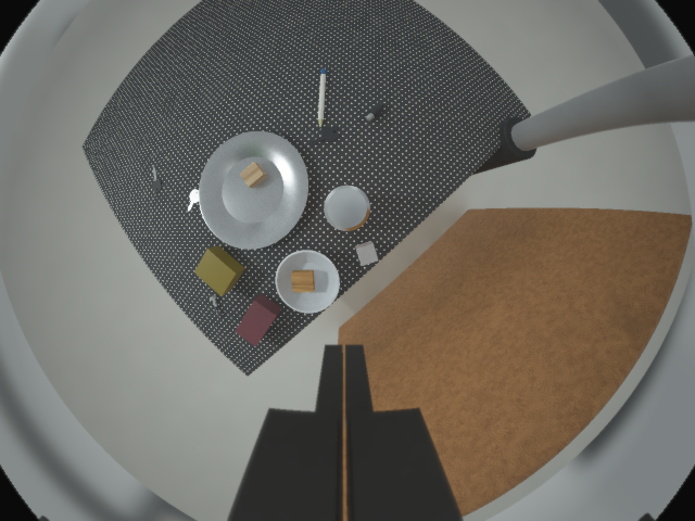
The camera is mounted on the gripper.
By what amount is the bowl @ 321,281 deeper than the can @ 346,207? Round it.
around 6 inches

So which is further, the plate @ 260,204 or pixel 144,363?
pixel 144,363

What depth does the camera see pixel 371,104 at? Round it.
around 15 inches

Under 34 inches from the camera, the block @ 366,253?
yes

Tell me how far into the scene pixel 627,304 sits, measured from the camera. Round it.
around 8 inches

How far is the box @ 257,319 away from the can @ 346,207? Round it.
around 10 inches

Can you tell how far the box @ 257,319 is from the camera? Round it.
around 16 inches

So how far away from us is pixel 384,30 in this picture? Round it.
around 14 inches

